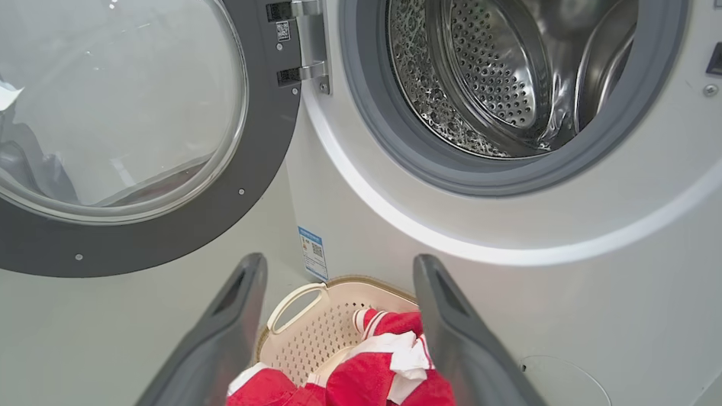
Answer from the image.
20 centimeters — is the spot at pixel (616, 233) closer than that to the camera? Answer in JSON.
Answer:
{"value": false}
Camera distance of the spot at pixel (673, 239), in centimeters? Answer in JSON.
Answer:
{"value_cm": 32.3}
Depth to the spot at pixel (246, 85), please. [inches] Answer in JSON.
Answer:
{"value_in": 17.2}
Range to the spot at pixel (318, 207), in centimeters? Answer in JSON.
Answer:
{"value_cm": 60.9}
